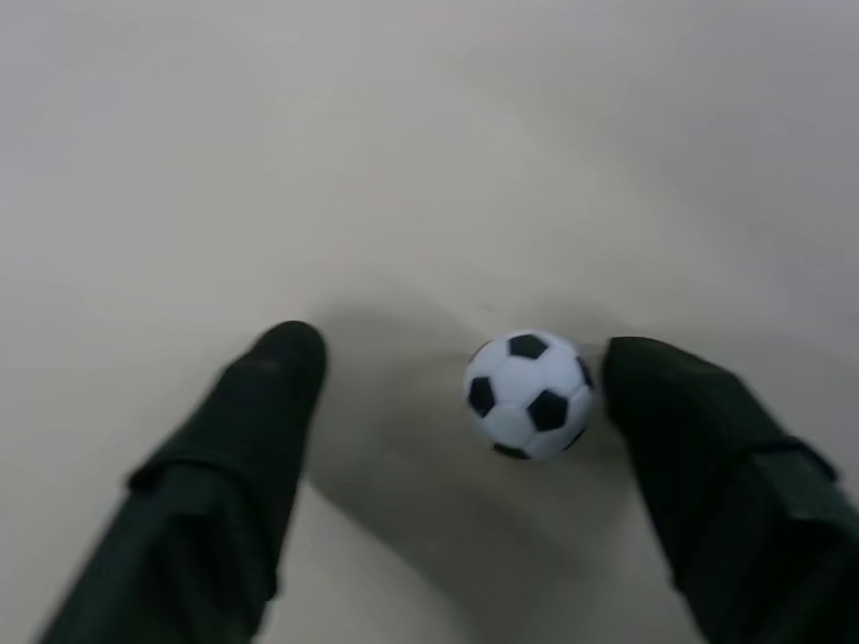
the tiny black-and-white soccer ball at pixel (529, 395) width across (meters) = 0.019
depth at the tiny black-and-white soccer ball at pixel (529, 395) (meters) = 0.082
